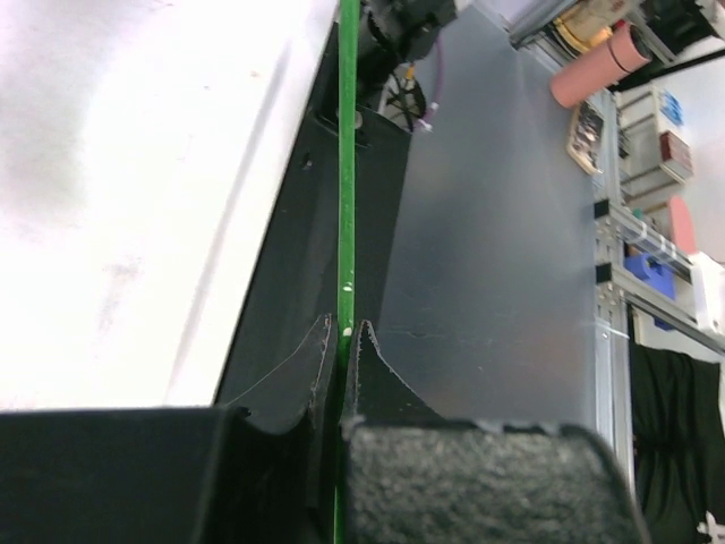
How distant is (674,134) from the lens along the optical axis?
2.14m

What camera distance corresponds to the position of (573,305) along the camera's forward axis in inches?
25.11

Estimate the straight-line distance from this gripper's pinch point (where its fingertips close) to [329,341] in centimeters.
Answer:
3.2

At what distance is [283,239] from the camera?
0.42 metres

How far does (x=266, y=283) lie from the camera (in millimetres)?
396

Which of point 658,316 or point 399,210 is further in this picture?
point 658,316

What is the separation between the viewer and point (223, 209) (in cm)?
39.2

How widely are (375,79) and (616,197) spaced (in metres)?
0.52

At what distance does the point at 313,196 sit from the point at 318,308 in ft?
0.37

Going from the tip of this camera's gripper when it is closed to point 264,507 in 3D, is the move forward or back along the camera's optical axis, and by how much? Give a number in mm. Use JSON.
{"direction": "back", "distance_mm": 99}

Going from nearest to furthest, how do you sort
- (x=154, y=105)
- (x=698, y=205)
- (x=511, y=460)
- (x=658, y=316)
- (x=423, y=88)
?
(x=511, y=460) < (x=154, y=105) < (x=423, y=88) < (x=658, y=316) < (x=698, y=205)

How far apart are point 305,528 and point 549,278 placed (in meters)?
0.61

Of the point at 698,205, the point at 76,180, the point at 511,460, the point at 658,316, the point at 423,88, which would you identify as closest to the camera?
the point at 511,460

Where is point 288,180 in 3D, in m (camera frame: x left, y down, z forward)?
(0.070, -0.094, 0.434)

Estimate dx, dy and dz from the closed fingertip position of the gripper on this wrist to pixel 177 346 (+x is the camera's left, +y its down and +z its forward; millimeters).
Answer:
(137, 37, 195)

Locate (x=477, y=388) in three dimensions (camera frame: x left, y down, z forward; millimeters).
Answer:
(-132, 125, 499)

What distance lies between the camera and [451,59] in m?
0.62

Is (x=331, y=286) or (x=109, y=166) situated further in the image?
(x=331, y=286)

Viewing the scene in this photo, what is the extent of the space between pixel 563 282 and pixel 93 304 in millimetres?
580

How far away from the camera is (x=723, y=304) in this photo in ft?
2.66

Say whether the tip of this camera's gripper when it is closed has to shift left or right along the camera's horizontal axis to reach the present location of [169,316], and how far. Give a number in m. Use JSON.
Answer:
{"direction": "left", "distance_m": 0.144}

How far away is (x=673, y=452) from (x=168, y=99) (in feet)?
3.30

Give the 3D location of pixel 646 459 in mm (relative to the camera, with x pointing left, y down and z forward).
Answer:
(-530, 337, 814)

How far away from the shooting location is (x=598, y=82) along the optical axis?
70.4 cm

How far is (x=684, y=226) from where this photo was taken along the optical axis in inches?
80.40

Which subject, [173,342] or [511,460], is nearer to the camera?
[511,460]

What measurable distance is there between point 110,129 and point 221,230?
0.385ft
